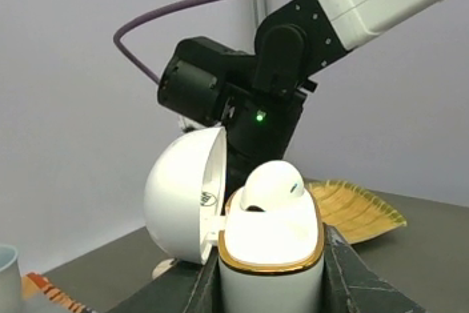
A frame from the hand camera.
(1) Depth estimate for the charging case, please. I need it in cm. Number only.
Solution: 10.7
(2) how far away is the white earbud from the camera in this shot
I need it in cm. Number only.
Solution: 12.5
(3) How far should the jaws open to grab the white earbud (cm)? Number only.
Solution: 1.5
